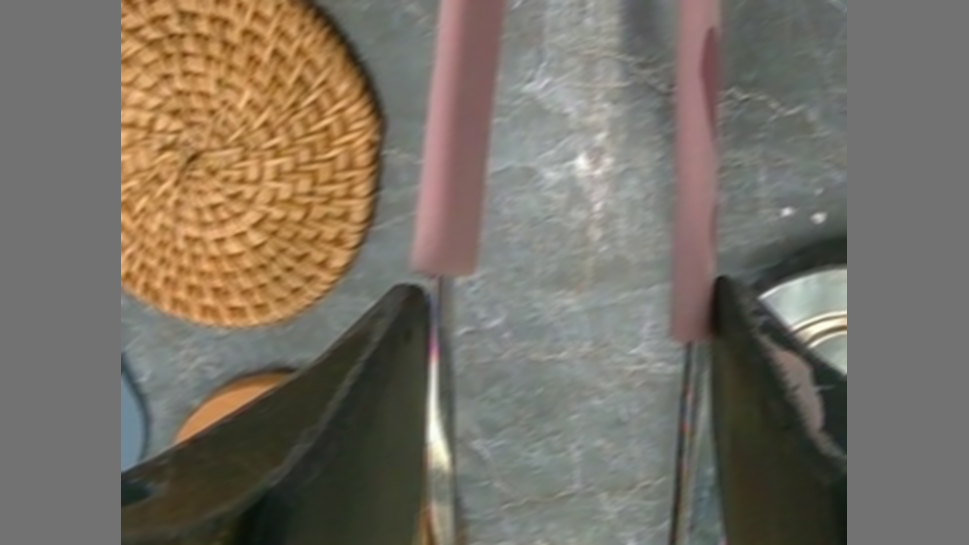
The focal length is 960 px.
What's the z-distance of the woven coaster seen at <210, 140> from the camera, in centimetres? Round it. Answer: That's 25 cm.
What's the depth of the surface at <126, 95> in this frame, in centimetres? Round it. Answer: I'd say 25 cm.
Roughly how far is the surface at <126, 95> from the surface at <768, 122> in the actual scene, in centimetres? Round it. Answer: I'd say 16 cm.
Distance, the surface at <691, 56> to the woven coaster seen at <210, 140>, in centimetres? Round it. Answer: 16 cm or so.
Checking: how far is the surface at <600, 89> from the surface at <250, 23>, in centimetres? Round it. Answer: Around 9 cm, point to point.
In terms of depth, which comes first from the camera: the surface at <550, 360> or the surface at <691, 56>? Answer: The surface at <691, 56> is nearer the lens.
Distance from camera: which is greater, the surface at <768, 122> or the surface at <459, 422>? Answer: Probably the surface at <459, 422>.
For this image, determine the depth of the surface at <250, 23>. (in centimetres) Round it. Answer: Estimated at 23 cm.
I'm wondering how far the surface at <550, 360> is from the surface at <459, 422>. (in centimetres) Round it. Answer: The distance is about 3 cm.
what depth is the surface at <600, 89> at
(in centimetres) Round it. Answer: The camera is 22 cm from the surface at <600, 89>.
